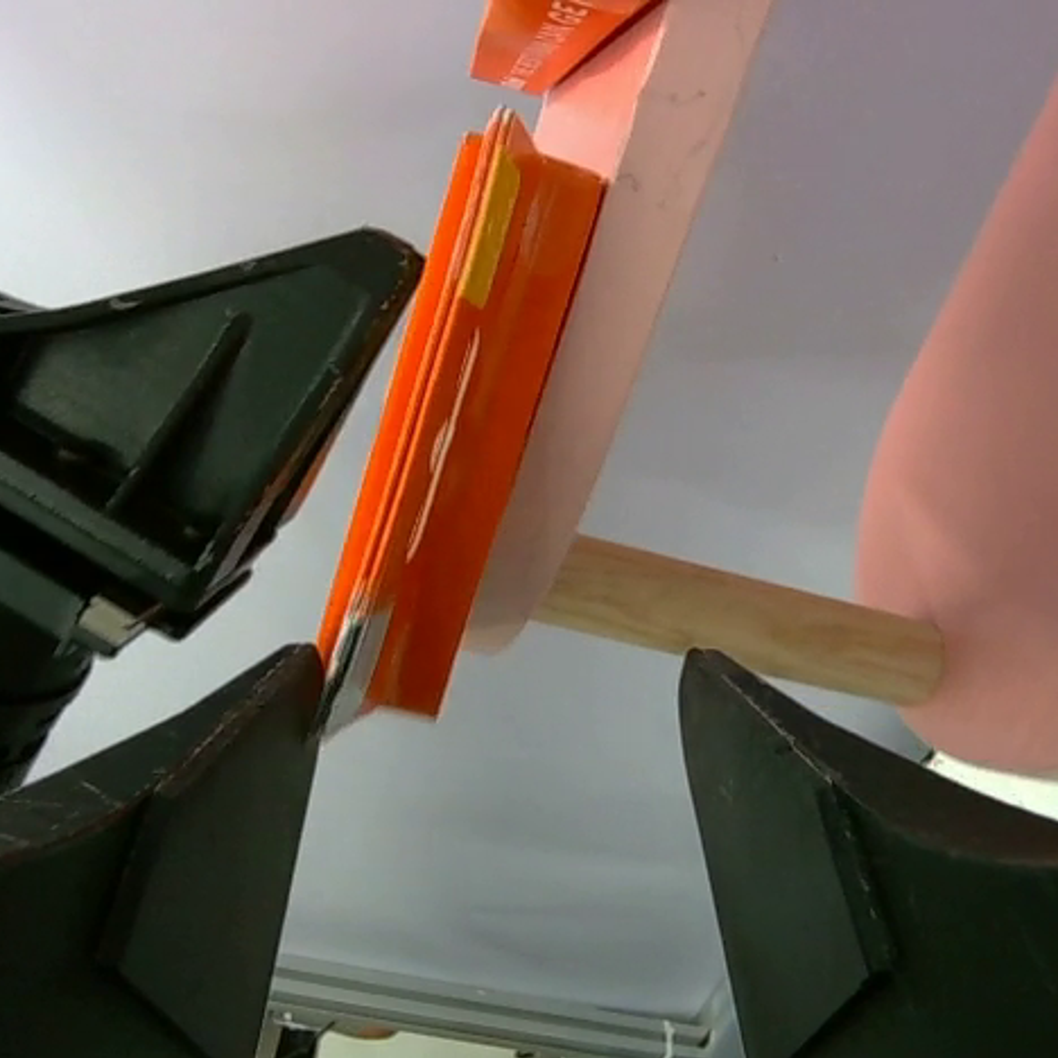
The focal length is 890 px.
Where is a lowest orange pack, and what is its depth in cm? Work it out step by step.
Position in the image: (518, 213)
Edge pixels: (373, 704), (537, 151)
Size in pixels = sqrt((537 - 373)^2 + (704 - 151)^2) = 577 px
Actual size ≈ 9.2 cm
Distance = focal length * actual size / size in pixels = 890 * 9.2 / 577 = 14.2 cm
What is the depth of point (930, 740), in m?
0.283
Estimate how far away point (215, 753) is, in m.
0.098
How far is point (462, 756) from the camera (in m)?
0.604
